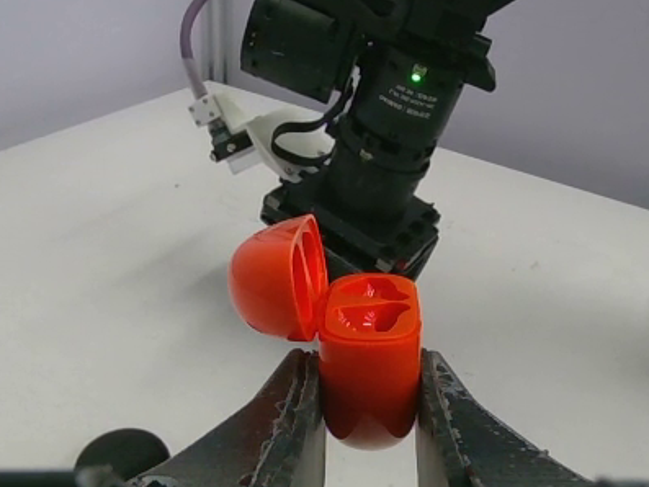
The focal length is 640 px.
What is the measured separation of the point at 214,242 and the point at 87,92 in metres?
0.343

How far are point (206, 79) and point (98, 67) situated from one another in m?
0.199

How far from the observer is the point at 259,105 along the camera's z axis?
87.4 centimetres

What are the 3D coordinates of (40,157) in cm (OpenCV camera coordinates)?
(-29.0, -8.7, 68.4)

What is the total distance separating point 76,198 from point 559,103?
53.3 cm

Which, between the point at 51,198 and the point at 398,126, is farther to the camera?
the point at 51,198

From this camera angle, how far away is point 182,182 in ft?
2.161

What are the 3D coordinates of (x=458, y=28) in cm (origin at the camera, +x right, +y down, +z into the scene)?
(6.7, -10.6, 32.1)

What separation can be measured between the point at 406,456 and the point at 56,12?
61.5cm

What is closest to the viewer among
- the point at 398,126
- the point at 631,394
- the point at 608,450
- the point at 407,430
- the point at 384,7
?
the point at 407,430

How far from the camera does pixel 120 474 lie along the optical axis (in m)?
0.329

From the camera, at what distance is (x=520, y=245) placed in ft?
1.966

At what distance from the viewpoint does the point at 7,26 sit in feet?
2.243

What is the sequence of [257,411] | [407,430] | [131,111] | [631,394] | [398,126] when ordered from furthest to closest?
[131,111] → [631,394] → [398,126] → [407,430] → [257,411]

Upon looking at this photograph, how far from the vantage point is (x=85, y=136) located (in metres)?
0.738

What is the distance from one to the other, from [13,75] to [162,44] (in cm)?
22.0

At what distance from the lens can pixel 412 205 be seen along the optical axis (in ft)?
1.373

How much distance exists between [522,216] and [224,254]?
30.8 cm

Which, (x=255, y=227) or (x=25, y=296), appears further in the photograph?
(x=255, y=227)

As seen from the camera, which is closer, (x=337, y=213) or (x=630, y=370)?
(x=337, y=213)

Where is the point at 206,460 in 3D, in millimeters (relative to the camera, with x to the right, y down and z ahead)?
(-15, 28, 83)

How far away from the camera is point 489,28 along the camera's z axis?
0.748 metres

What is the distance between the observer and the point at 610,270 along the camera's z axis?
1.879ft
